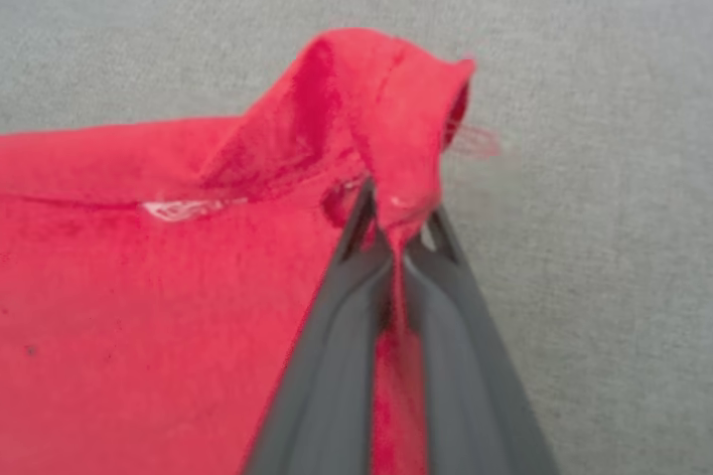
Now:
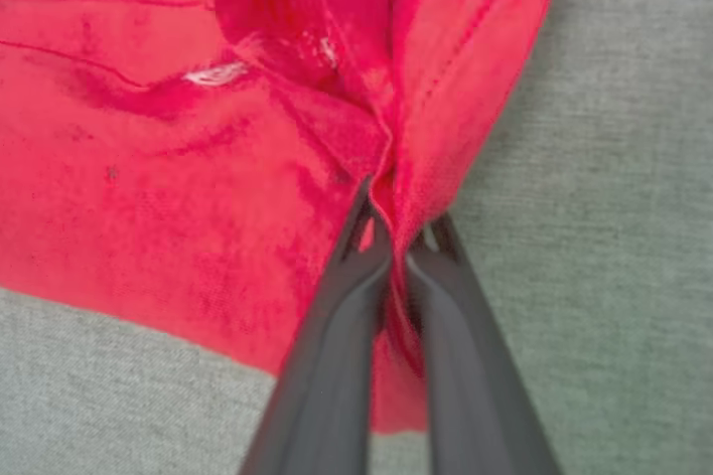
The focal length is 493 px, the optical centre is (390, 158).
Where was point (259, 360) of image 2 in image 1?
out of view
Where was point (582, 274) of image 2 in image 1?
out of view
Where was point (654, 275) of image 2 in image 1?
out of view
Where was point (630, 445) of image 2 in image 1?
out of view
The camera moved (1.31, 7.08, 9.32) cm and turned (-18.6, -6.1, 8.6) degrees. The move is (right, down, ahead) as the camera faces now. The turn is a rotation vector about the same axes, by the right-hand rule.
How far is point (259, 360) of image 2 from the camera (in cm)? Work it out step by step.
Match in image 1: out of view, so can't triangulate
Depth ≈ 13.0 cm
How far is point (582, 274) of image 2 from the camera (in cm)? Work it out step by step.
Match in image 1: out of view, so can't triangulate
Depth ≈ 11.2 cm
